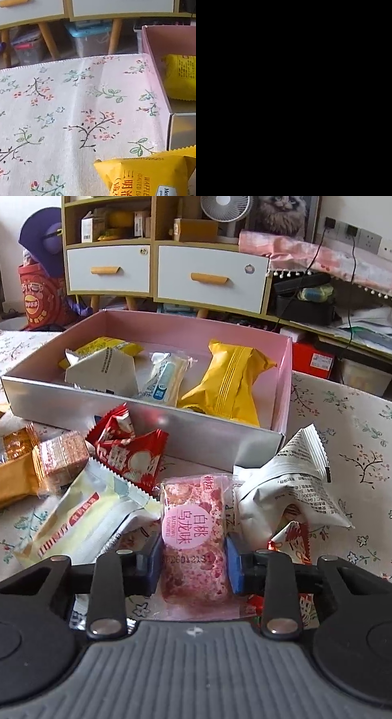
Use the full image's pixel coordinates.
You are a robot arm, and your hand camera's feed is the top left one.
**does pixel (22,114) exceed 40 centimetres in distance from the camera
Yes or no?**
No

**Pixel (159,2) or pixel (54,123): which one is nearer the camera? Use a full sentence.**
The nearer to the camera, of pixel (159,2) and pixel (54,123), is pixel (54,123).

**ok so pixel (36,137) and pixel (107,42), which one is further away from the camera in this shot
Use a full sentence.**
For pixel (36,137) versus pixel (107,42), the deeper object is pixel (107,42).

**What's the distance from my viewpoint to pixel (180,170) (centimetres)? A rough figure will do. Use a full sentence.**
Judging by eye, pixel (180,170) is 14 centimetres from the camera.

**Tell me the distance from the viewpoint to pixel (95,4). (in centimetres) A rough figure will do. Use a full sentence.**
Pixel (95,4) is at a depth of 94 centimetres.

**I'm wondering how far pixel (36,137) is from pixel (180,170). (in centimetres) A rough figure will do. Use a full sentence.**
Pixel (36,137) lies at a distance from pixel (180,170) of about 15 centimetres.

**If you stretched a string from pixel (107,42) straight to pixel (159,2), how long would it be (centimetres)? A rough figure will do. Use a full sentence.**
Measured point to point, pixel (107,42) and pixel (159,2) are 27 centimetres apart.

